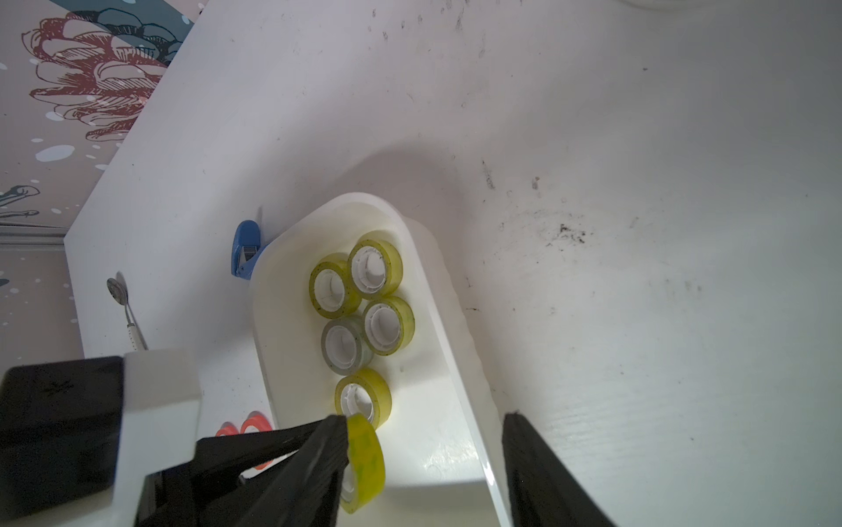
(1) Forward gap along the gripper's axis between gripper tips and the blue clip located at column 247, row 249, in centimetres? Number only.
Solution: 22.9
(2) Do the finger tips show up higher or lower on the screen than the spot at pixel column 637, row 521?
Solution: higher
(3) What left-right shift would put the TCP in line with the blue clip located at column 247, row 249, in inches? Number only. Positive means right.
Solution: -7.5
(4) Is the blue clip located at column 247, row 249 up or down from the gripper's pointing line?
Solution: down
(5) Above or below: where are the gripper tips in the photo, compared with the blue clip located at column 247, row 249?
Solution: below
